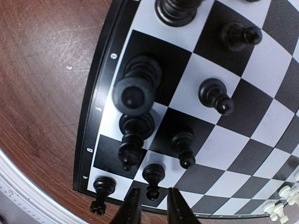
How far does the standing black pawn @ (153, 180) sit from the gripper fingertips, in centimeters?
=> 1.1 centimeters.
